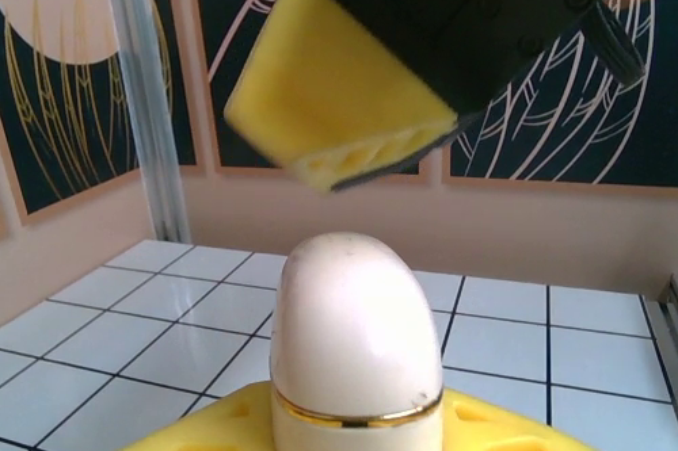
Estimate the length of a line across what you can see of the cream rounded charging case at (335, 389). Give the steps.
Actual span ≈ 2.0 cm
Edges: (273, 389), (441, 389)
Apparent span = 441 - 273 = 168 px
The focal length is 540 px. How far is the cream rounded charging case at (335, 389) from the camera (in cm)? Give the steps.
Distance = focal length × actual span / apparent span = 540 × 2.0 / 168 = 6.4 cm
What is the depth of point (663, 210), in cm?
63.6
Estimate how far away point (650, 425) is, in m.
0.429
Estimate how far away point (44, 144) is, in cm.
66.3
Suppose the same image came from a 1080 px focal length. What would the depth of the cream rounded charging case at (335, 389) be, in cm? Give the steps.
Distance = focal length × actual span / apparent span = 1080 × 2.0 / 168 = 12.9 cm
